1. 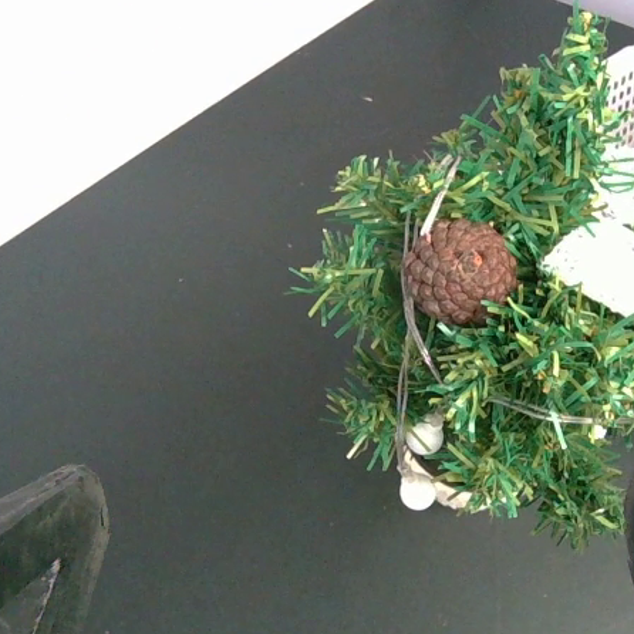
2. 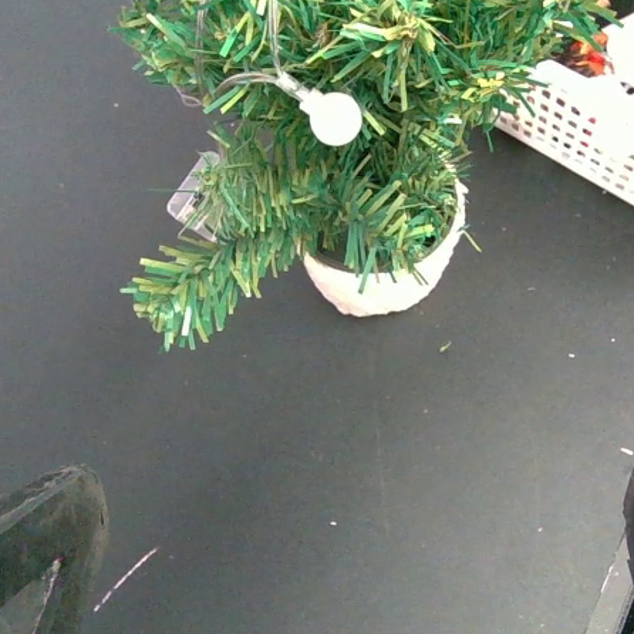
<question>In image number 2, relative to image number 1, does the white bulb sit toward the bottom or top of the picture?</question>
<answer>Top.</answer>
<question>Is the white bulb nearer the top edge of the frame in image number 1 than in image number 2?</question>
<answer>No.</answer>
